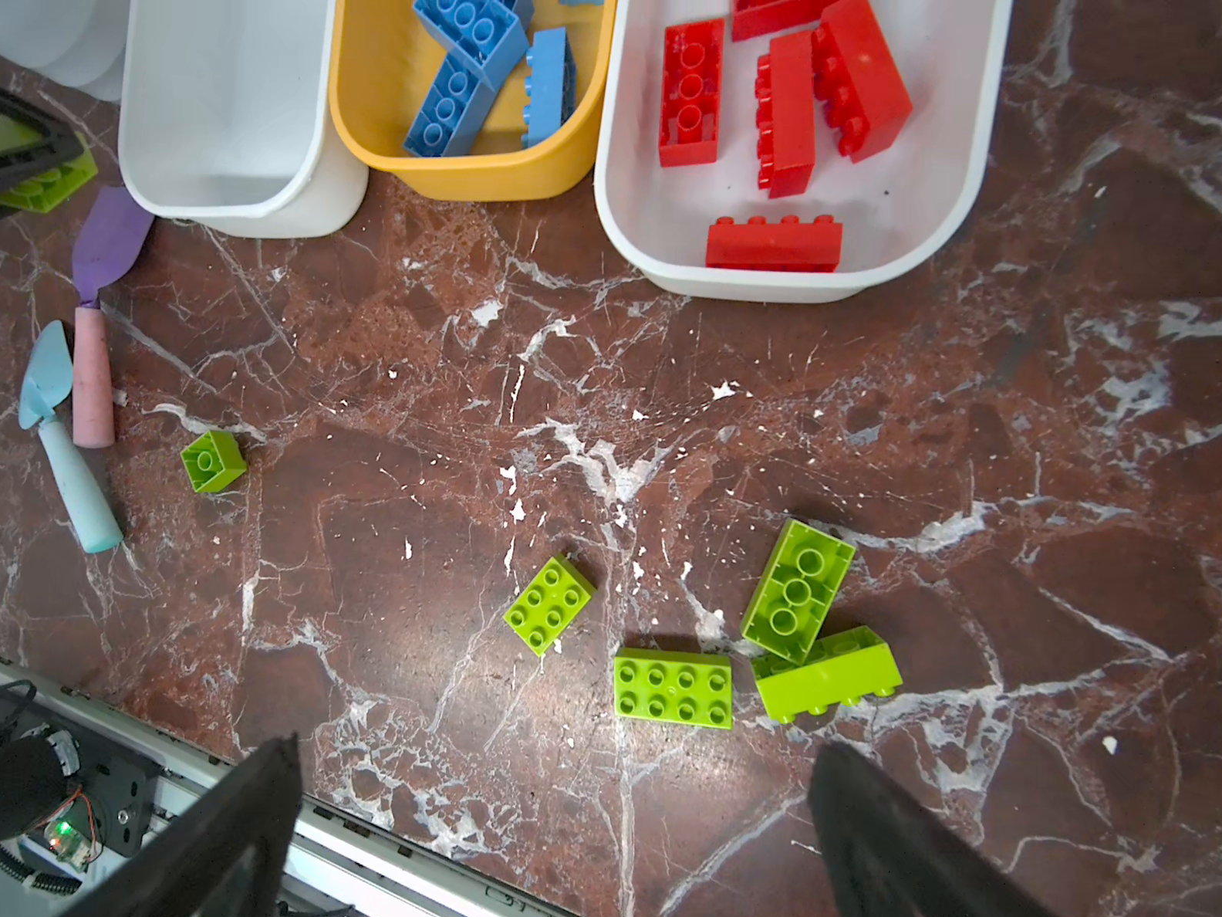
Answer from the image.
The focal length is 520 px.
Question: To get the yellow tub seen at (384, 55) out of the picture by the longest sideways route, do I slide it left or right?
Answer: right

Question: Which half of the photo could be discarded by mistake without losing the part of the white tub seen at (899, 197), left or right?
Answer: left

